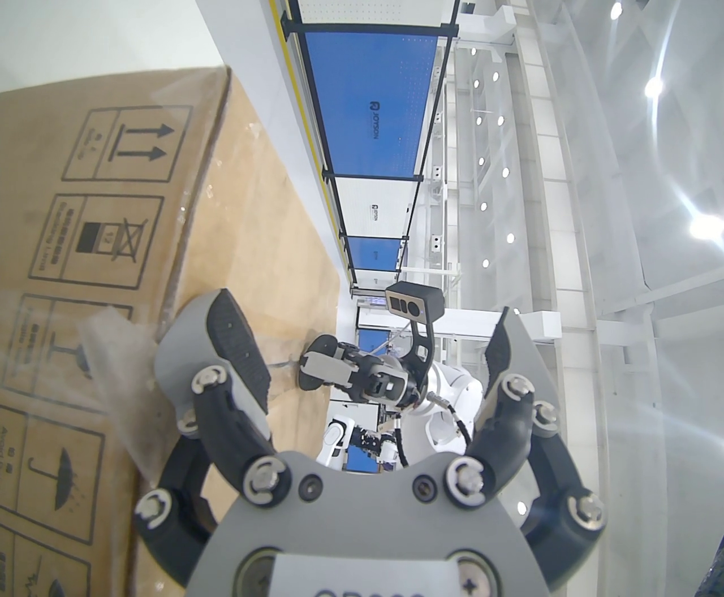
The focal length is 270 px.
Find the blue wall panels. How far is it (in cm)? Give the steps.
Position in the image: (374, 113)
Opposite edges: (364, 175), (371, 33)
Span in pixels = √((371 - 364)² + (175 - 33)²) = 142 px
True span ≈ 127.8 cm
Depth = focal length × true span / span in pixels = 270 × 127.8 / 142 = 243.0 cm
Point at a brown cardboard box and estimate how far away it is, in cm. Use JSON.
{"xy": [243, 238], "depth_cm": 12.5}
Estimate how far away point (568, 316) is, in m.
4.486
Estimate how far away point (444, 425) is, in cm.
36.6
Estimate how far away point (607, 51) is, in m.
3.772
